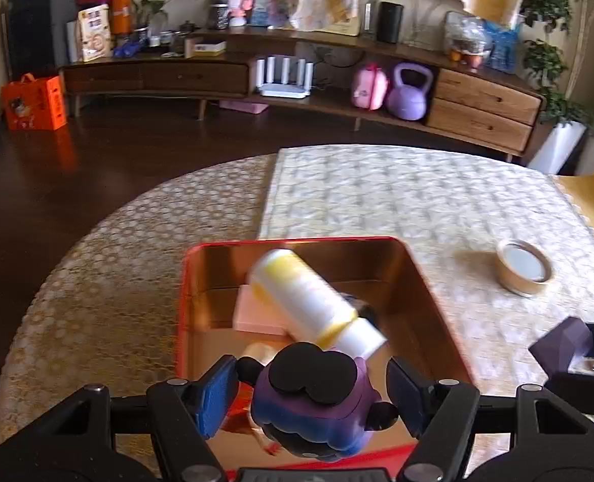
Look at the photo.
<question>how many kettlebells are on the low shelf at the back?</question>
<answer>one purple one</answer>
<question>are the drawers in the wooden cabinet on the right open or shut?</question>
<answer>the drawers are shut.</answer>
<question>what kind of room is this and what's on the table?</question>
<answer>it looks like a living room, with a pale patterned cloth covering the table.</answer>
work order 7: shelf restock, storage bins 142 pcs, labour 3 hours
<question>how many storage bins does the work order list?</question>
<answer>it lists 142 pcs of storage bins.</answer>
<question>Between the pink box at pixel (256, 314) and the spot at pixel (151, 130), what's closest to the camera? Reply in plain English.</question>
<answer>The pink box at pixel (256, 314) is in front.</answer>
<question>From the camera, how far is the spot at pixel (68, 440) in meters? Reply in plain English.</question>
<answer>Estimated at 0.06 meters.</answer>
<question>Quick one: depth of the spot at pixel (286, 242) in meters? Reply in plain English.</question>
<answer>It's about 0.31 meters away.</answer>
